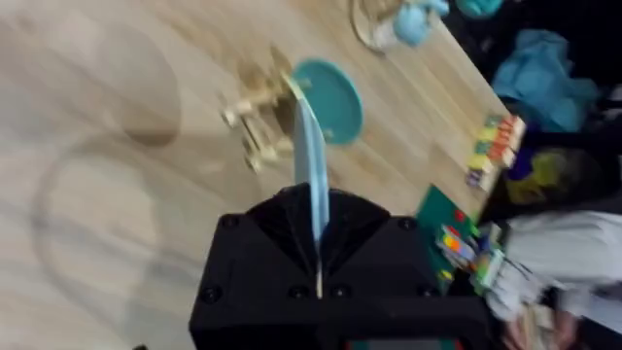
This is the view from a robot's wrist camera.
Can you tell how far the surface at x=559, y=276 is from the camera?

~115.4 cm

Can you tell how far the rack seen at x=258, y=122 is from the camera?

~45.6 cm

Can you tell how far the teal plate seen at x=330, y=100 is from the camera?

~41.4 cm

